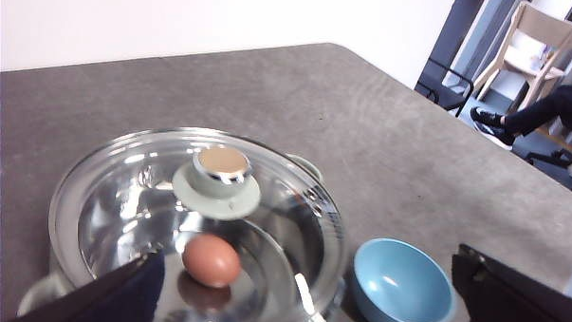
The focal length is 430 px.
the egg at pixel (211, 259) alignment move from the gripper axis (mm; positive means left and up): (93, -145)
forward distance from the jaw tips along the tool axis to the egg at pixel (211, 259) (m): 0.234
